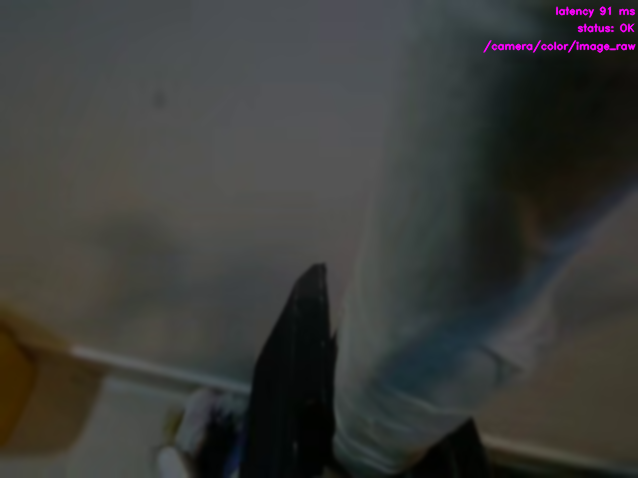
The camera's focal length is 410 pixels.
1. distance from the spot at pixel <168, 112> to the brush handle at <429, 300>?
~324 millimeters
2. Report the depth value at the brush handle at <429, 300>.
It's 74 millimeters away.
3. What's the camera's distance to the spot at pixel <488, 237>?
88 millimeters, roughly.
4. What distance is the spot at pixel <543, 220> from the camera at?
About 107 millimeters.
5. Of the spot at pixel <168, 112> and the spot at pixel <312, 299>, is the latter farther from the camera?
no
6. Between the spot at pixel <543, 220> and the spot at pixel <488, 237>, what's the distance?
It comes to 30 millimeters.
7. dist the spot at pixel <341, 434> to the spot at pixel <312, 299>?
I get 30 millimeters.
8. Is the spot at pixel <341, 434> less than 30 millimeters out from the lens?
no
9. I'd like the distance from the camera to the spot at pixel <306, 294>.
About 91 millimeters.
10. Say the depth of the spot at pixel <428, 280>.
That's 78 millimeters.
